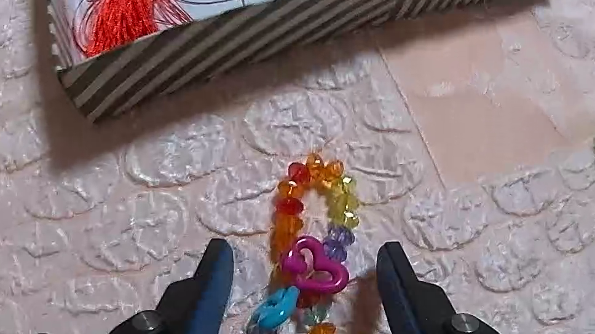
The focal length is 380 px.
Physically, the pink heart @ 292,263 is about 2cm in length.
